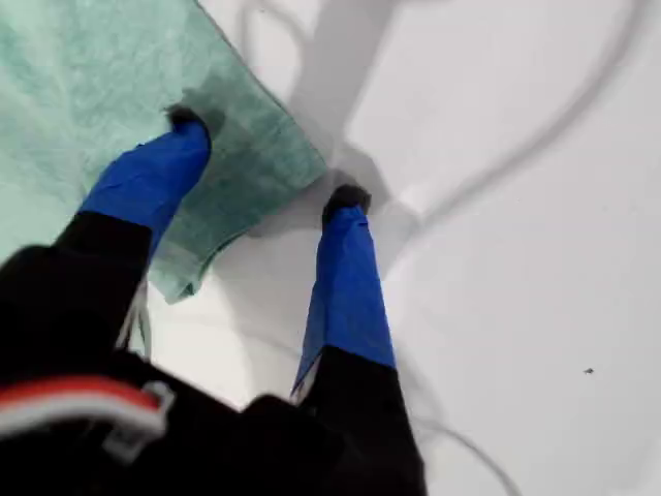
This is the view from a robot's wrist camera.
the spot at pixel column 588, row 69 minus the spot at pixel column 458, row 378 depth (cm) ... -8
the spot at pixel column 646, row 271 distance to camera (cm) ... 20
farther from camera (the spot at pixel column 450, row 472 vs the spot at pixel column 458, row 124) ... spot at pixel column 450, row 472
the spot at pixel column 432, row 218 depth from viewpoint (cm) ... 21
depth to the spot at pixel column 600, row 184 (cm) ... 19
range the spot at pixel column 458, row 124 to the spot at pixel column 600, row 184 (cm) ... 6
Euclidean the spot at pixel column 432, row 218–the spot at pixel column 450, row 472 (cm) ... 16
